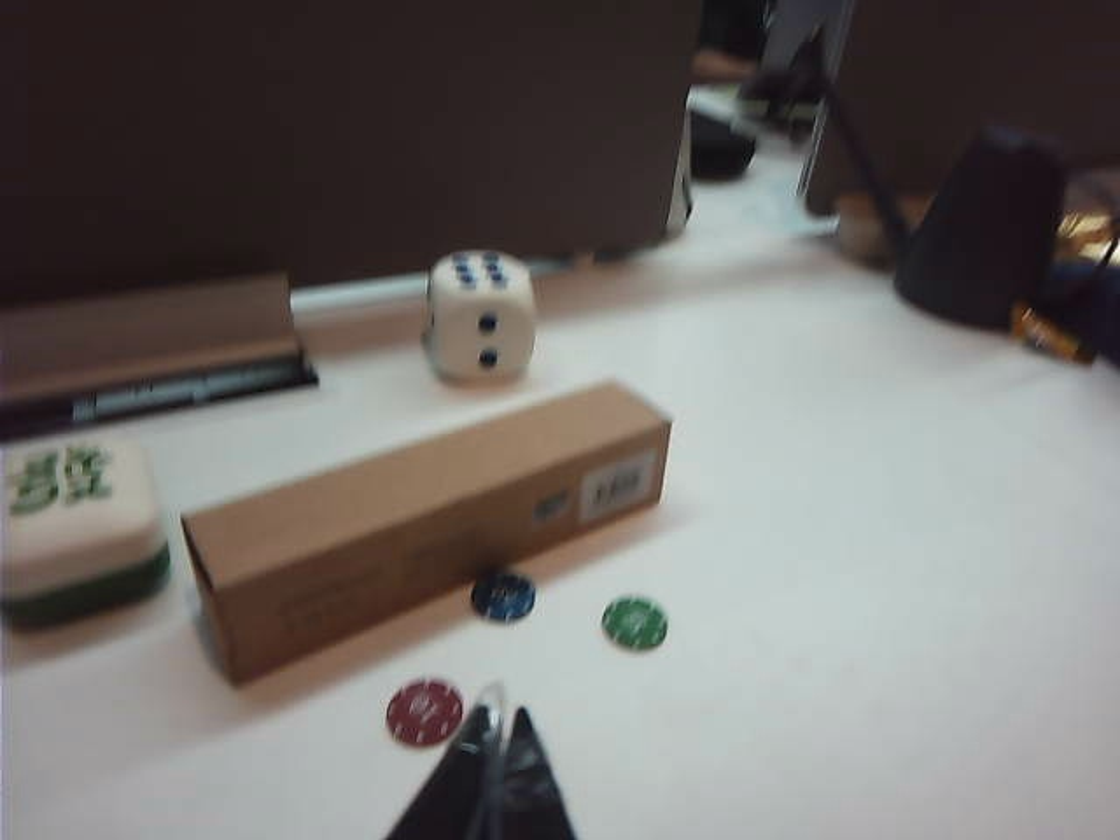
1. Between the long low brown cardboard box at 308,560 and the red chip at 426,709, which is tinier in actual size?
red chip
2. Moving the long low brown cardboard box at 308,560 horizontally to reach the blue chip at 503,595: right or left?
right
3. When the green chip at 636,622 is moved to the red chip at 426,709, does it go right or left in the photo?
left
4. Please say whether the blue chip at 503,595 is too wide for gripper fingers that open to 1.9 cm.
Yep
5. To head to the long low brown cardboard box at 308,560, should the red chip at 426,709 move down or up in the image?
up
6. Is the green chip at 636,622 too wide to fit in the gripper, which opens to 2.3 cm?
Yep
